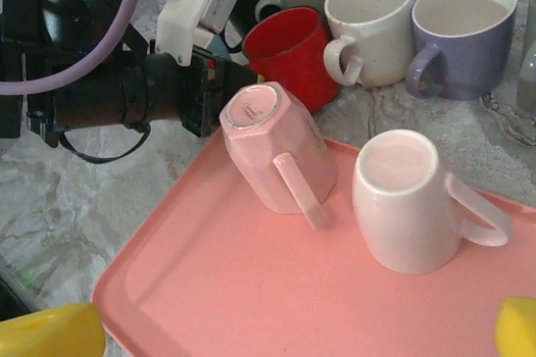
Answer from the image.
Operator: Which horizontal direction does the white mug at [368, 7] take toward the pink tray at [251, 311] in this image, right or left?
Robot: left
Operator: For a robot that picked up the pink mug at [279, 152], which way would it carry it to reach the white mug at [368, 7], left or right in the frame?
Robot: right
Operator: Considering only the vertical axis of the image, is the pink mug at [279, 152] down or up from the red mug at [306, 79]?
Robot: down
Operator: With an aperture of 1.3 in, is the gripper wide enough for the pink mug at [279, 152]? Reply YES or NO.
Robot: NO.
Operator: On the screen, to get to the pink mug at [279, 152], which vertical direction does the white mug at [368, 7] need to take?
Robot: down
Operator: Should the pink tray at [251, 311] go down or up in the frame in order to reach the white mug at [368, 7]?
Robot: up
